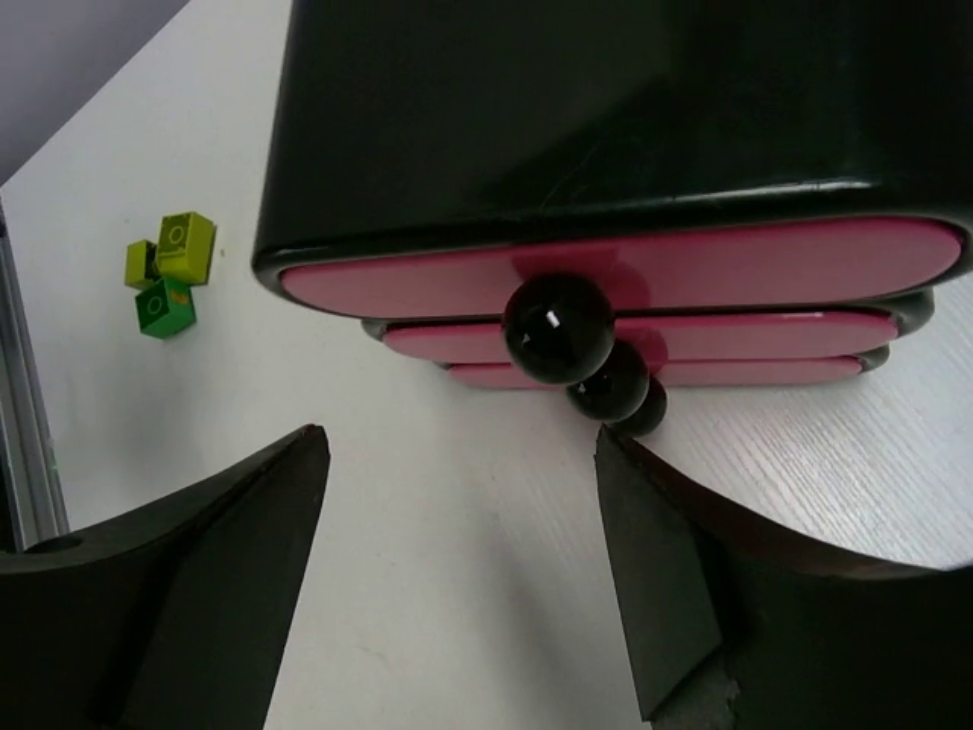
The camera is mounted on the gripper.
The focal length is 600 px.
Operator: Give the depth of the wrong drawers at pixel (730,265) relative to the camera. Tell me briefly.
Robot: About 0.140 m.
Operator: Does the end effector need a leftward or rightward shift to align with the wrong drawers at pixel (730,265)? Tell me briefly.
Robot: For the wrong drawers at pixel (730,265), it's right.
